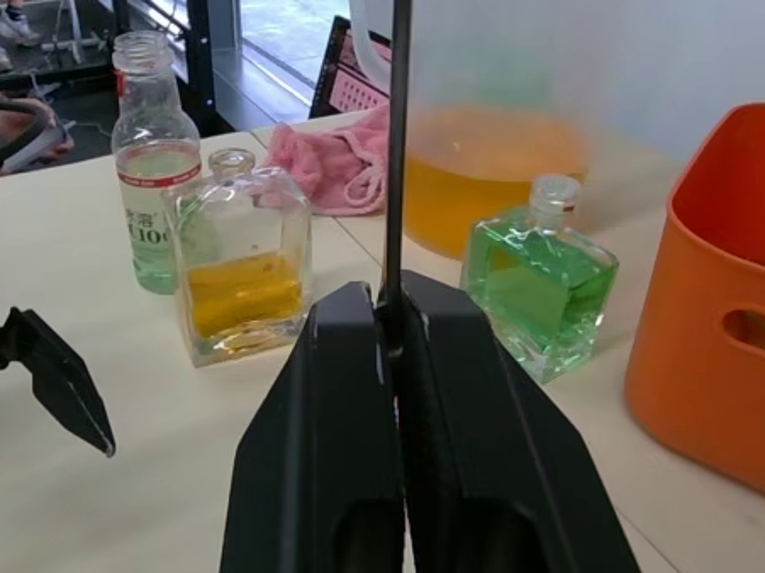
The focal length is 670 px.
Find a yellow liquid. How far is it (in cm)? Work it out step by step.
Location: (251, 289)
Opposite edges: (193, 305), (299, 283)
Apparent size = √((299 − 193)² + (305 − 283)²) = 108 px
Actual size ≈ 7.3 cm
Distance = focal length × actual size / apparent size = 670 × 7.3 / 108 = 45.3 cm
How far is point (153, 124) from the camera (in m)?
0.466
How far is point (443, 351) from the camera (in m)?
0.073
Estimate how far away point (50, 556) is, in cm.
33.8
